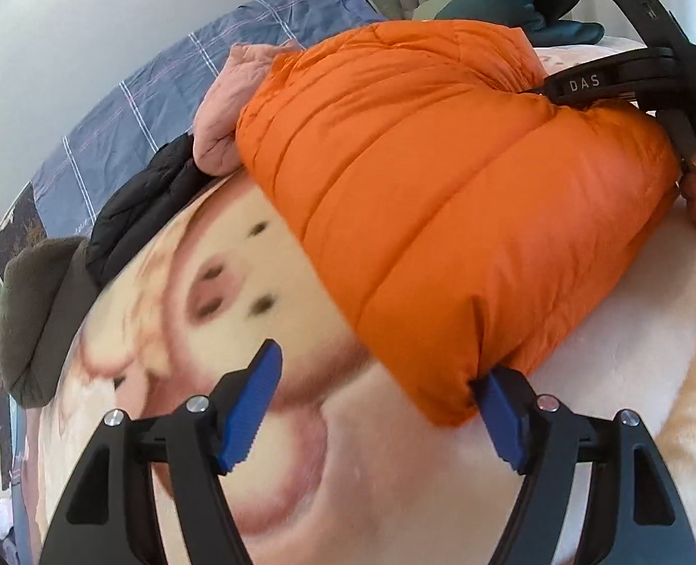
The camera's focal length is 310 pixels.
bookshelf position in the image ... can't see any bookshelf
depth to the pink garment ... 331 millimeters
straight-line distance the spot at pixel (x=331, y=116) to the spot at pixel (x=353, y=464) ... 174 millimeters
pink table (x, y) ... can't see any pink table
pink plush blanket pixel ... (x=217, y=270)
